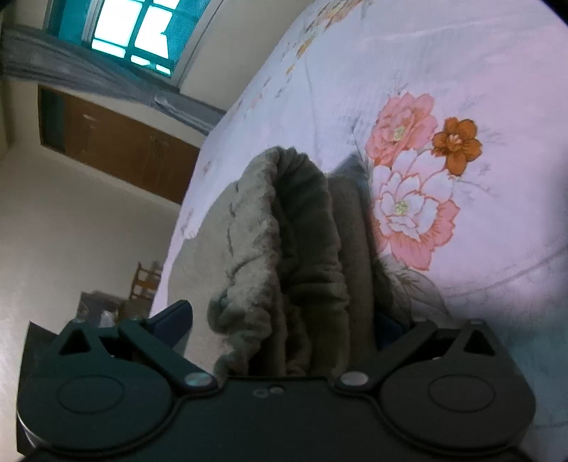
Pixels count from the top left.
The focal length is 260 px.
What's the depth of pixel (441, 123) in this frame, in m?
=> 0.123
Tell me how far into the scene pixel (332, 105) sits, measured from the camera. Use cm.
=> 25.1
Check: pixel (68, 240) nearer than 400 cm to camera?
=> Yes.
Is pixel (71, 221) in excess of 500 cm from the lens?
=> No.
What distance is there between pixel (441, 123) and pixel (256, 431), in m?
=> 0.166
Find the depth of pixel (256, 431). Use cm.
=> 4.3
